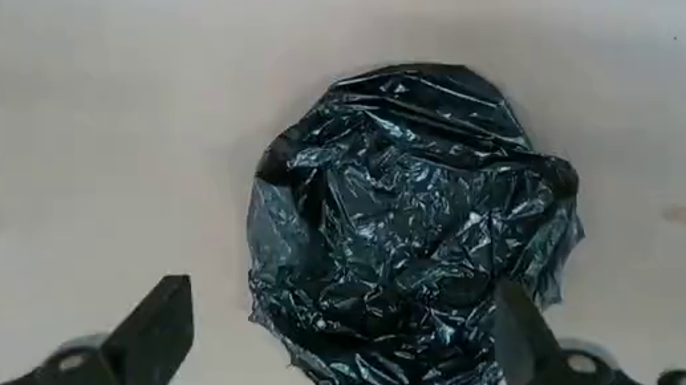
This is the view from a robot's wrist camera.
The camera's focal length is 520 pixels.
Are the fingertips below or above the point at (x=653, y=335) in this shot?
above
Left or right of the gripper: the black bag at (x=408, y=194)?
right
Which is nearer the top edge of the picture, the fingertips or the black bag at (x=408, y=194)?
the black bag at (x=408, y=194)
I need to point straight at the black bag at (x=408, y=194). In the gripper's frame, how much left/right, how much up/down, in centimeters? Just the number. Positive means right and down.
[3.7, 7.5]
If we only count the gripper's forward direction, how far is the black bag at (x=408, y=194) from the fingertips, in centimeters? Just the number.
37.2
